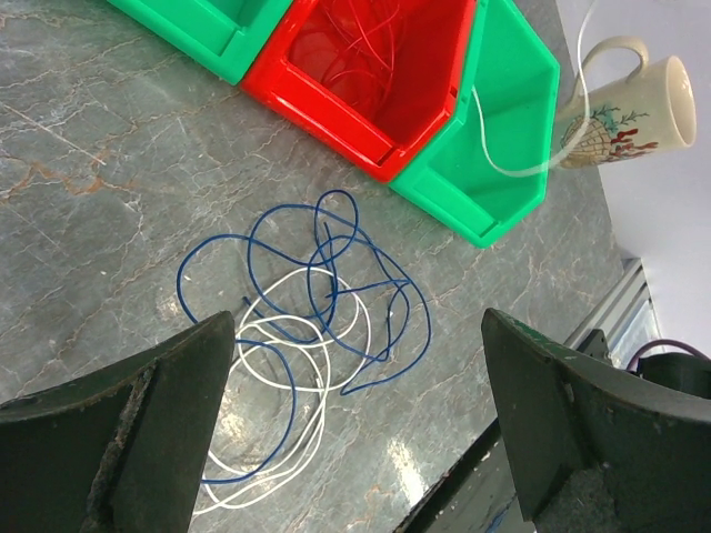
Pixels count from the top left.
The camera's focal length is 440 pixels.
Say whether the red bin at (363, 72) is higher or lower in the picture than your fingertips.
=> higher
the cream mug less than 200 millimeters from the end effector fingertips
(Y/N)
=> N
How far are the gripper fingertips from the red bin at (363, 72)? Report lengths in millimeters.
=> 261 millimeters
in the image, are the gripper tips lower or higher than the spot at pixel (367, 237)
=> lower
